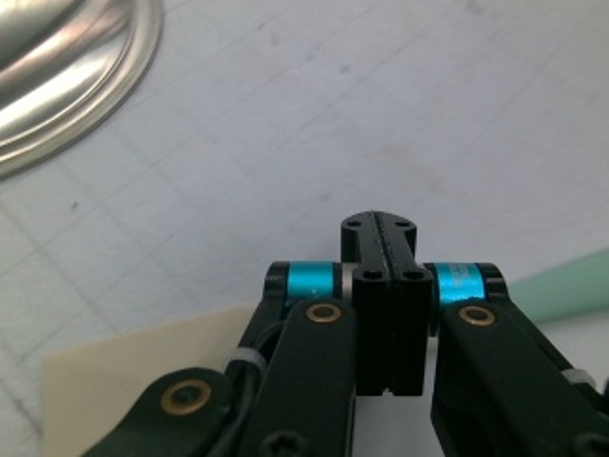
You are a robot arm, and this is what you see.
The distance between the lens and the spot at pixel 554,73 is 16.3cm.
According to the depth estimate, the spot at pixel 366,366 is 7.6cm from the camera.
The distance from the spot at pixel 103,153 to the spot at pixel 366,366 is 11.0cm.
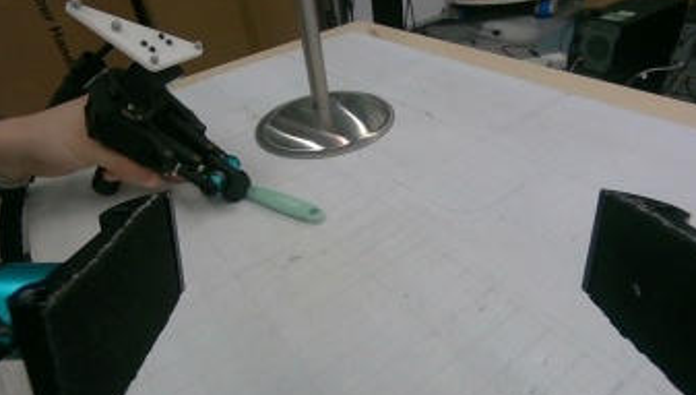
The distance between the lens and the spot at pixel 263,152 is 44.6cm.
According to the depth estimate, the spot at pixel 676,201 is 31.4cm from the camera.
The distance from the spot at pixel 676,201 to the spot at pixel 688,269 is 30.0cm.
